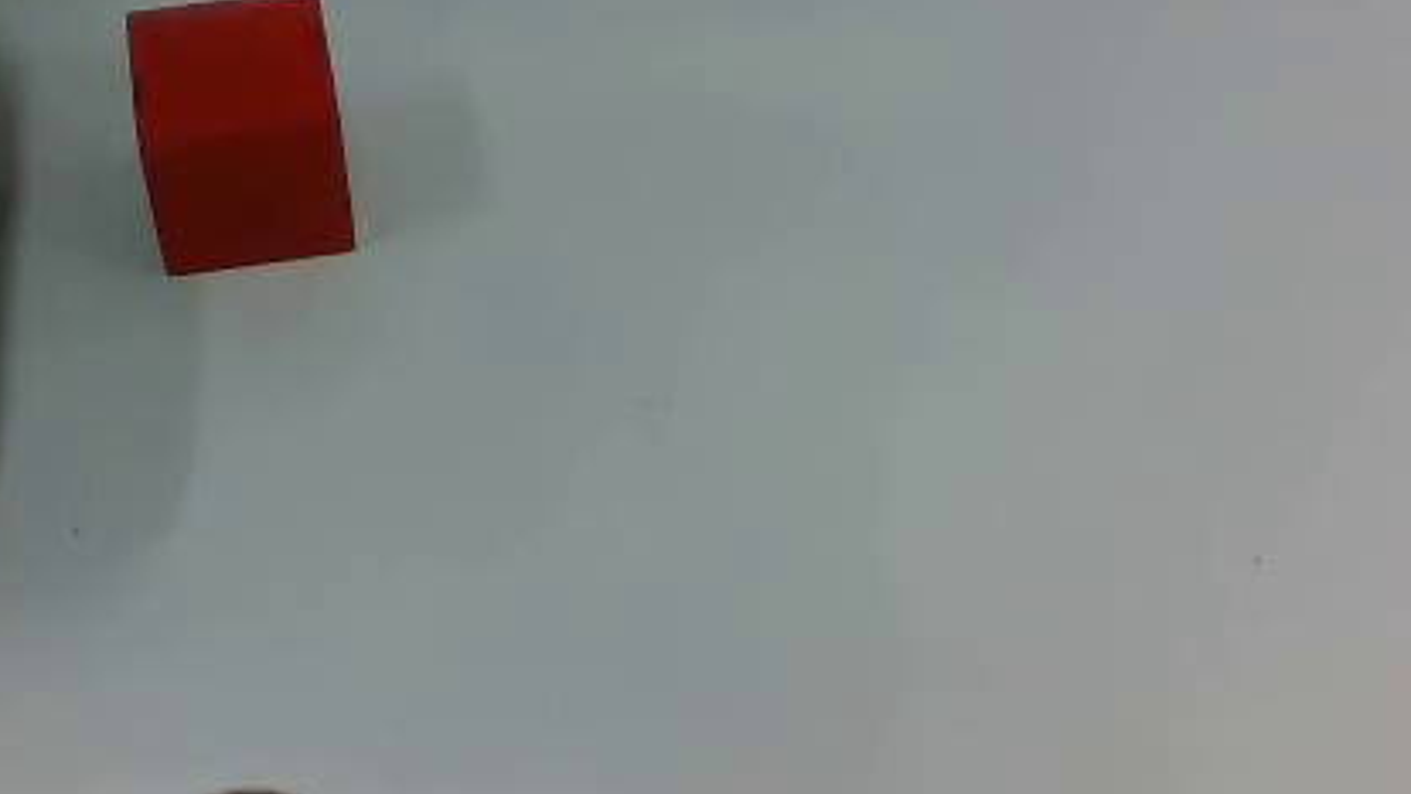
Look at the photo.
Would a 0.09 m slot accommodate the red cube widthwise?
yes
